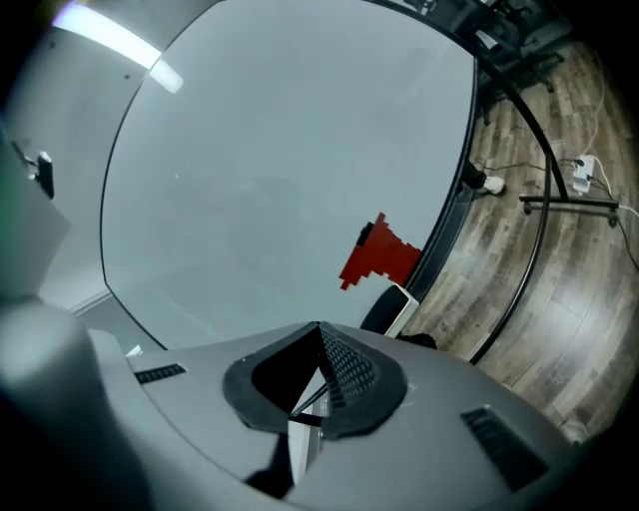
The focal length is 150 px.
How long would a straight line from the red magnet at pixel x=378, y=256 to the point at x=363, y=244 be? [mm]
The segment joining the red magnet at pixel x=378, y=256 and the point at x=363, y=244 has a length of 29 mm.
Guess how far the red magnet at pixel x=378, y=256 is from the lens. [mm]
Relative to the camera, the red magnet at pixel x=378, y=256 sits at a depth of 199 mm.
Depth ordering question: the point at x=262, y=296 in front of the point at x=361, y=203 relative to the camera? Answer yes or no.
no
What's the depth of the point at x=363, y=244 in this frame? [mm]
The point at x=363, y=244 has a depth from the camera of 195 mm.
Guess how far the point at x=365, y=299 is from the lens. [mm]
Looking through the camera, the point at x=365, y=299 is about 214 mm away.
